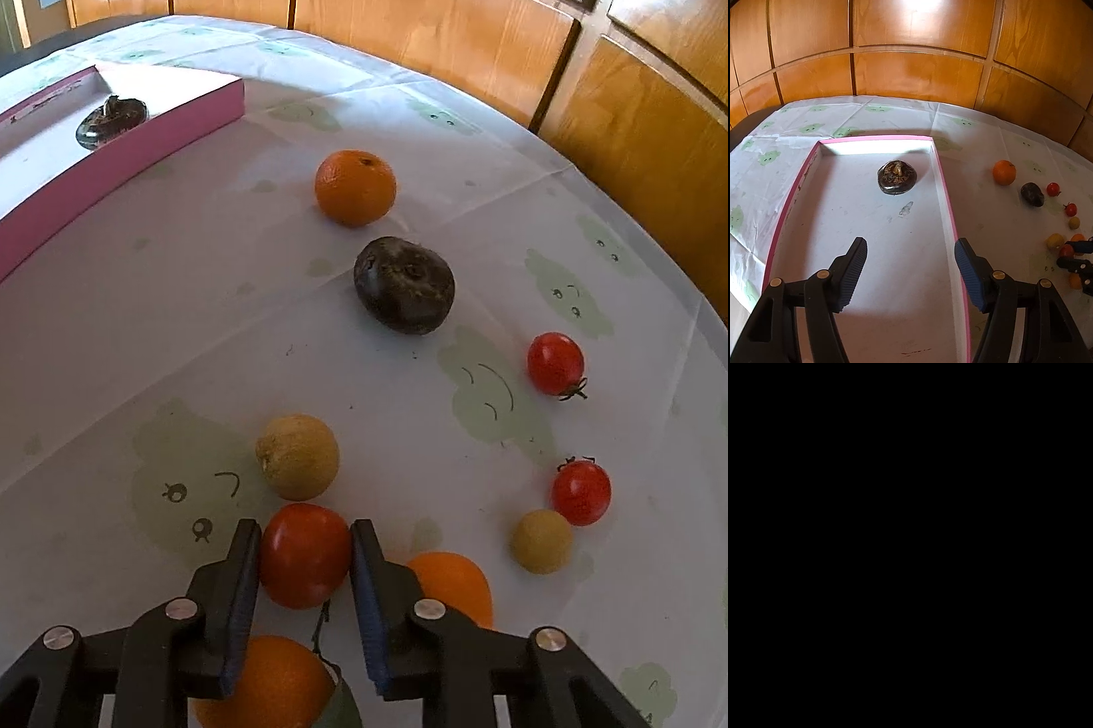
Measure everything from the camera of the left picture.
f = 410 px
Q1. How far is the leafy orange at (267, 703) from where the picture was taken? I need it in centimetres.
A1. Approximately 6.5 cm.

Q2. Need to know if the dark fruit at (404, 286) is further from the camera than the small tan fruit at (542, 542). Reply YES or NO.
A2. YES.

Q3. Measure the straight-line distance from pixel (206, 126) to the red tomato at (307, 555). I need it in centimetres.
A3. Approximately 24.9 cm.

